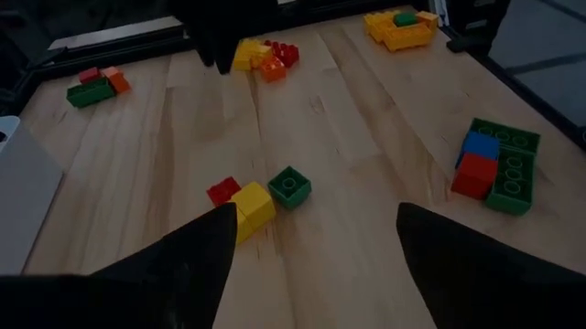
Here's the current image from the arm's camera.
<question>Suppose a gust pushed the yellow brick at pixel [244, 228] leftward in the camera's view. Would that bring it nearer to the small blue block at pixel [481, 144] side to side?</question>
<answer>No.</answer>
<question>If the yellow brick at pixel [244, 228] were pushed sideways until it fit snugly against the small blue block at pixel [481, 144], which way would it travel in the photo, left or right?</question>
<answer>Right.</answer>
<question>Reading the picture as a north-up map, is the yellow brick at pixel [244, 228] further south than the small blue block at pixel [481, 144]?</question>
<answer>Yes.</answer>
